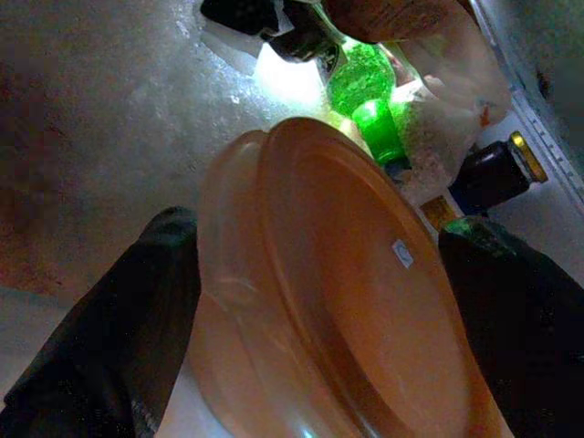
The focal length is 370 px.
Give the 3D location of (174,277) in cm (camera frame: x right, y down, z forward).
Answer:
(-2.3, 1.1, 7.2)

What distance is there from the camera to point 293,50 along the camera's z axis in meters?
0.30

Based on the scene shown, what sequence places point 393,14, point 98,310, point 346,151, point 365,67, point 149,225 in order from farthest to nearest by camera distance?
point 365,67, point 393,14, point 346,151, point 149,225, point 98,310

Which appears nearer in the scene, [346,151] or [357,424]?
[357,424]

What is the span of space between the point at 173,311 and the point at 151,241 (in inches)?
0.60

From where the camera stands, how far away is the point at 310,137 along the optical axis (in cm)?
13.6

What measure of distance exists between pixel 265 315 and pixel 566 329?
0.173 ft

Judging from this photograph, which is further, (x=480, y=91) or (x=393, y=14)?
(x=480, y=91)

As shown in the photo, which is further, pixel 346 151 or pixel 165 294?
pixel 346 151

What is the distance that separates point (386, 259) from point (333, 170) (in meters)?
0.04

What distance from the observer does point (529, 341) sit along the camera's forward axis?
2.56 inches

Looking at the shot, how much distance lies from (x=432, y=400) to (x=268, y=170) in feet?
0.28

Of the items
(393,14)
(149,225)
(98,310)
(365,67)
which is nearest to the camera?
(98,310)

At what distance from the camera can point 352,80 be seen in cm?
32.7

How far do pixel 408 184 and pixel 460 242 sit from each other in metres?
0.26

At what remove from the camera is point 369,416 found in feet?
0.26

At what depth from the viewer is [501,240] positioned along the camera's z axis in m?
0.08

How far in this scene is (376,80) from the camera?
32.5 cm

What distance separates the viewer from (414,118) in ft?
1.09

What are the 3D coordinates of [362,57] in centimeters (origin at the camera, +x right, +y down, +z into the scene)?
(6.0, -14.1, 32.3)

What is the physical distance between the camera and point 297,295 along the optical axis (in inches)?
3.05

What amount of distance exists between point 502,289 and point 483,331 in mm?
13

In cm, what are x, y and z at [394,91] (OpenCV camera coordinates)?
(9.3, -11.7, 34.0)
